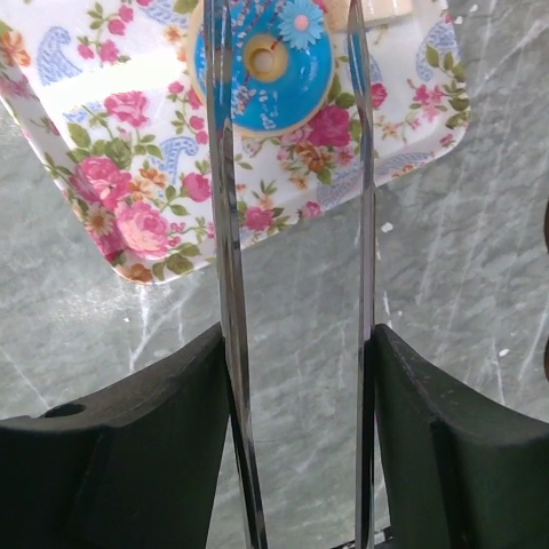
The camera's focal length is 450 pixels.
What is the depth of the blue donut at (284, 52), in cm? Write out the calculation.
Physical span ≈ 4.6 cm
Opposite edges: (232, 67), (333, 65)
Apparent span = √((333 - 232)² + (67 - 65)²) = 101 px
Depth = focal length · physical span / apparent span = 450 · 4.6 / 101 = 20.5 cm
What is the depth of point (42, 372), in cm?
25.7
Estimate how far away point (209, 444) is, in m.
0.115
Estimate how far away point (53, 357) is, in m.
0.256
